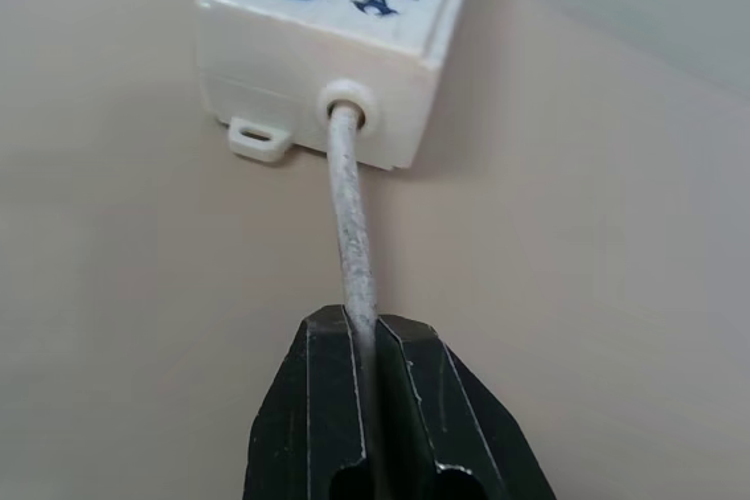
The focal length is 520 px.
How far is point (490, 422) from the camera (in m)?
0.066
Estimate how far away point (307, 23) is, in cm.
12.2
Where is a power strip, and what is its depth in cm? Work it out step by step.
Position in the image: (302, 36)
Opposite edges: (199, 64), (443, 64)
Span in the image = 443 − 199 = 244 px
True span ≈ 6.3 cm
Distance from the camera = focal length × true span / span in the image = 520 × 6.3 / 244 = 13.4 cm
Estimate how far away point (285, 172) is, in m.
0.145
